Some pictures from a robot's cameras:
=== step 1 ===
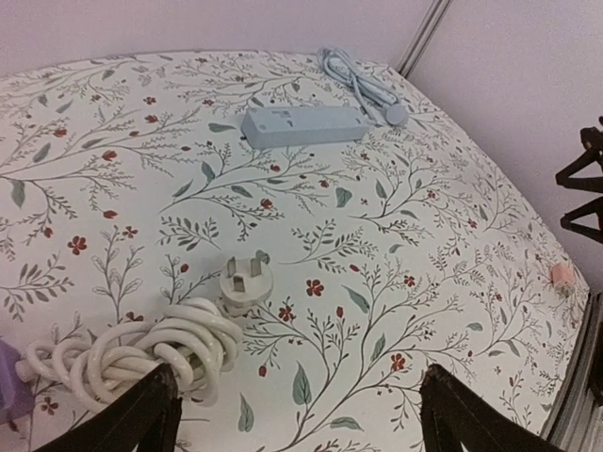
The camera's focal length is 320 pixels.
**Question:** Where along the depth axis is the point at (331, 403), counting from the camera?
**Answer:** 0.207 meters

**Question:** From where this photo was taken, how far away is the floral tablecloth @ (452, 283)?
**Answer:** 0.322 meters

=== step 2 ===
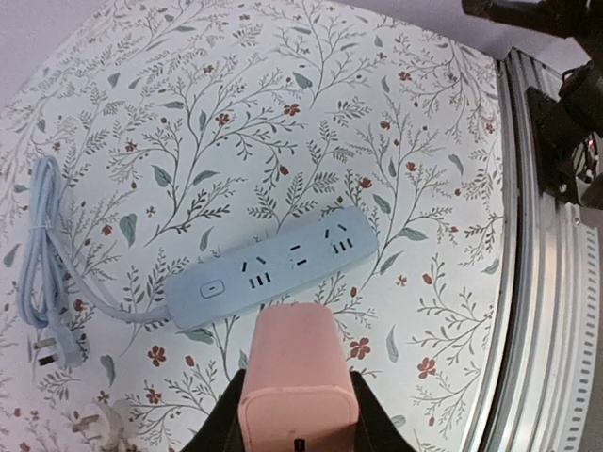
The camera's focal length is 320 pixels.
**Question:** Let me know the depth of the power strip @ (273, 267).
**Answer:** 0.242 meters

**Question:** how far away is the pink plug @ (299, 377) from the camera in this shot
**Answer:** 0.066 meters

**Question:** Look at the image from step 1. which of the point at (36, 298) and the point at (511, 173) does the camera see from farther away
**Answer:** the point at (511, 173)

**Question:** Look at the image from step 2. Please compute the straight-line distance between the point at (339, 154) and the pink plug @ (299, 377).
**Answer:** 0.275 meters

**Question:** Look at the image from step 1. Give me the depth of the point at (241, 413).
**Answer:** 0.184 meters

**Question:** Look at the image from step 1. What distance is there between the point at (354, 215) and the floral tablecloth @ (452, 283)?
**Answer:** 0.134 meters

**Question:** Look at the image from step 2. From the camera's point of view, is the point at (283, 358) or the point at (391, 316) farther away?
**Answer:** the point at (391, 316)

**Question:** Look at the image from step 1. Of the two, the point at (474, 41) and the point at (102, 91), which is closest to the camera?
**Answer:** the point at (102, 91)

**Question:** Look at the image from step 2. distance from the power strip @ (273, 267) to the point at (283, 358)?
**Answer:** 0.169 meters

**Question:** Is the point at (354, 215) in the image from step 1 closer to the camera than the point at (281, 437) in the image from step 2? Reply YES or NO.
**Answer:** NO

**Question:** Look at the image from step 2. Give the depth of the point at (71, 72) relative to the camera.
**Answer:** 0.362 meters

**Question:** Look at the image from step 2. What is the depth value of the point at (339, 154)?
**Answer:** 0.318 meters

